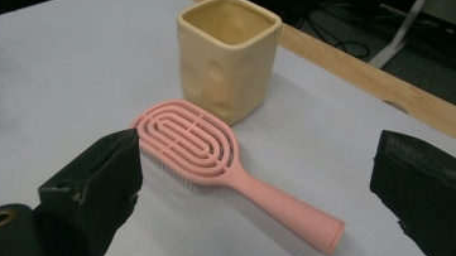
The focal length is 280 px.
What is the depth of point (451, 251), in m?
0.064
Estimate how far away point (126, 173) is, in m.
0.080
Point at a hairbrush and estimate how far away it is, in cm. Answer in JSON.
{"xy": [214, 160], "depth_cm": 25.6}
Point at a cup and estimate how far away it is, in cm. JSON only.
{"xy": [229, 56], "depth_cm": 23.7}
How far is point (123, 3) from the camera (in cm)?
48.9
